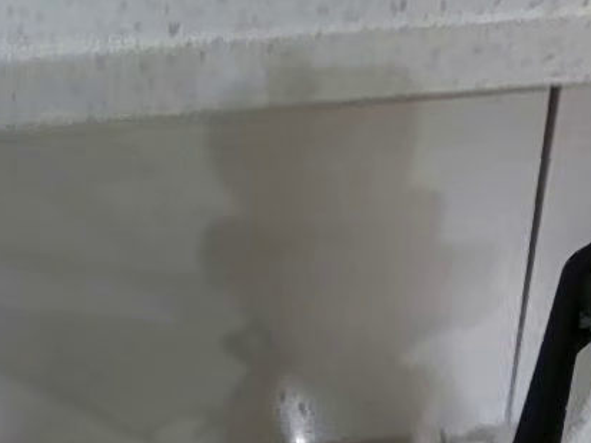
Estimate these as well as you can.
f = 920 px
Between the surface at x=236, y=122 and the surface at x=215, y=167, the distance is 39 millimetres.
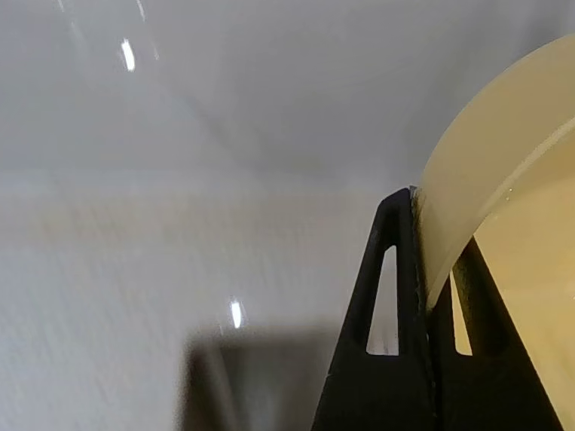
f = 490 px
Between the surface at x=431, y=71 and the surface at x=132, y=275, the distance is 297 millimetres.
